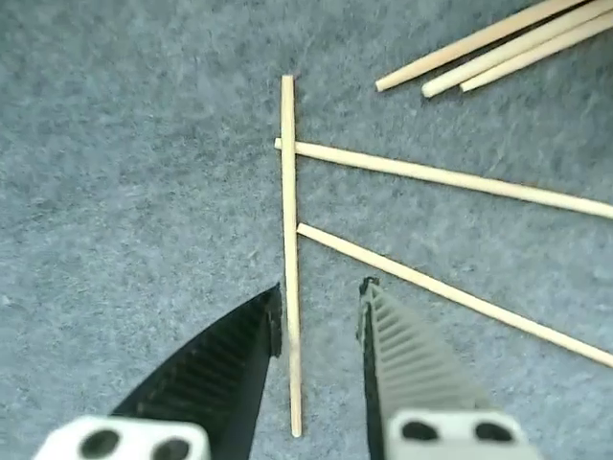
Where along the depth axis is the spot at pixel x=158, y=129, counting from the camera? Roughly is fine. Say it as you would aloud.
=> Eighteen centimetres.
What's the depth of the grey table cover at x=124, y=144 in this frame? Roughly is fine. Say it as you would aloud.
=> Nineteen centimetres.
Give the 3D distance separating the single wooden chopstick at x=287, y=241 and the grey table cover at x=124, y=144. Roughly is fine. Say it as you would aloud.
=> Eight centimetres.
